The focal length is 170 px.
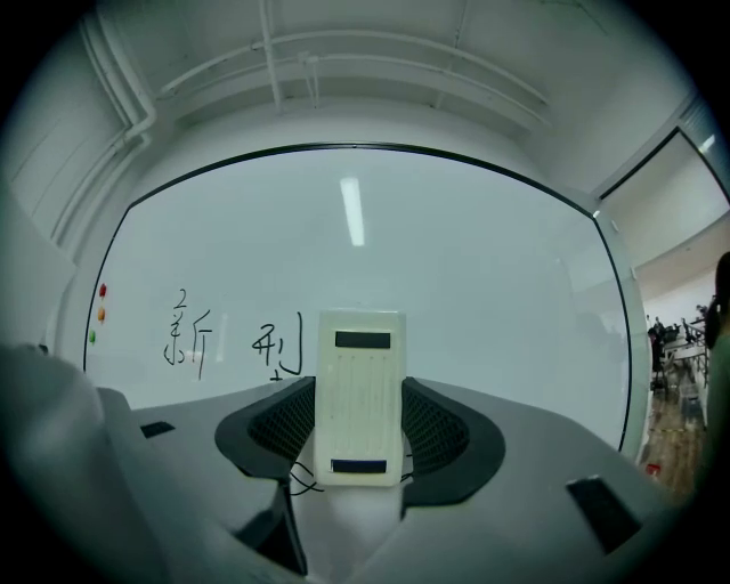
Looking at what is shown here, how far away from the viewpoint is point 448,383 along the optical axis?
0.374 ft

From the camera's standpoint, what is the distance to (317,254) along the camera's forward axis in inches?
5.66

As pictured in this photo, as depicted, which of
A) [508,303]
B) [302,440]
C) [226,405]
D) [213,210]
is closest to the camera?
[302,440]

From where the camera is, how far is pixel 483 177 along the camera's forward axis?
0.185 m

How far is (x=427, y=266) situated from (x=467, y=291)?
0.042 meters

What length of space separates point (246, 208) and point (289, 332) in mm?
153

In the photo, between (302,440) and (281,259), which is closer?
(302,440)

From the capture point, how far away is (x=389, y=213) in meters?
0.158

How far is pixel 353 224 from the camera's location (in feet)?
0.504

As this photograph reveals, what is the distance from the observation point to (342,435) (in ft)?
0.259

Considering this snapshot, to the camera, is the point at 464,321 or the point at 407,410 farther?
the point at 464,321

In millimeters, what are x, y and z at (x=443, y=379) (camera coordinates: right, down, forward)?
(61, 66, 114)

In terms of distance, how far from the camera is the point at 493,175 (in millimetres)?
189

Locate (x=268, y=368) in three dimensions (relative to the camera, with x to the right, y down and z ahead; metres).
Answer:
(-0.072, 0.060, 0.116)

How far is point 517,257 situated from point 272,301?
24.7cm

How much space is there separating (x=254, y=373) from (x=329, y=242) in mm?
126

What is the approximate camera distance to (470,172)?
186 mm

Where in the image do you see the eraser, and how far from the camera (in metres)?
(358,388), 0.088 metres
